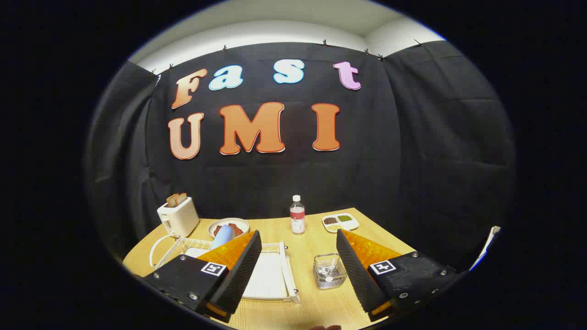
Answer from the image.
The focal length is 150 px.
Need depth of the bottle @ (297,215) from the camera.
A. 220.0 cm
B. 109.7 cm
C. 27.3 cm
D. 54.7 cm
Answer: D
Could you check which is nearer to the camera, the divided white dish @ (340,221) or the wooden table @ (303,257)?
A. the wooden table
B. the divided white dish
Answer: A
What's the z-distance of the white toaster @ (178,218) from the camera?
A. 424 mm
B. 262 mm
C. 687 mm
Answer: A
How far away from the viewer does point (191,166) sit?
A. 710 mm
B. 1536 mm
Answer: A
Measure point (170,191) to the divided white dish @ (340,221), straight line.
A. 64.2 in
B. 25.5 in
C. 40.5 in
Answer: C
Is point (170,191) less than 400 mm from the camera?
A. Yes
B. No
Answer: B
